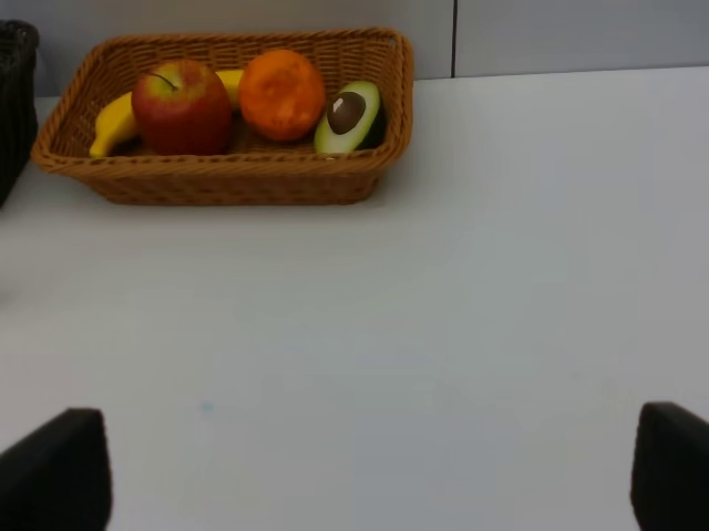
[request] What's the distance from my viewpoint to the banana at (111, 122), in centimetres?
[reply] 55.7 centimetres
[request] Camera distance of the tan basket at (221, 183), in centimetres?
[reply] 51.9 centimetres
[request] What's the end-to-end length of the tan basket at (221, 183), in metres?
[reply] 0.294 metres
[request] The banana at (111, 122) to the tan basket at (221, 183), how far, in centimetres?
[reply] 11.9 centimetres
